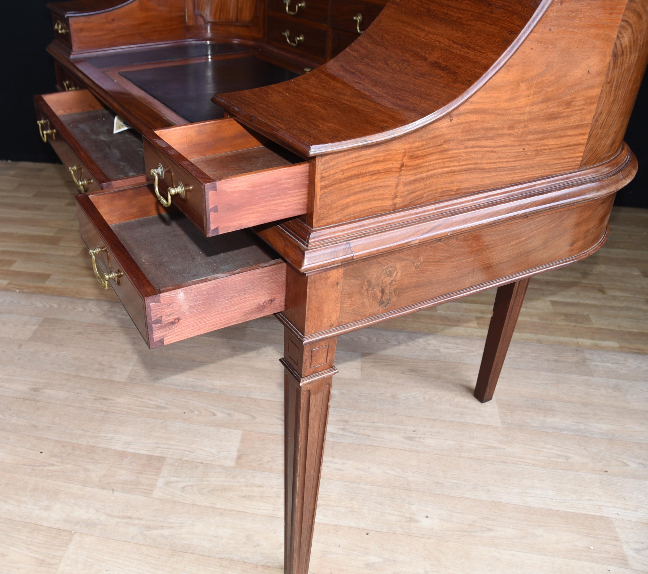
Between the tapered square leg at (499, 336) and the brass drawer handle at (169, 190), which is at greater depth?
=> The tapered square leg
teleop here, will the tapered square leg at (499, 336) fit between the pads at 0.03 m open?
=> No
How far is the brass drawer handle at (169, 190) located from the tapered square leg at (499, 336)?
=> 1.01 m
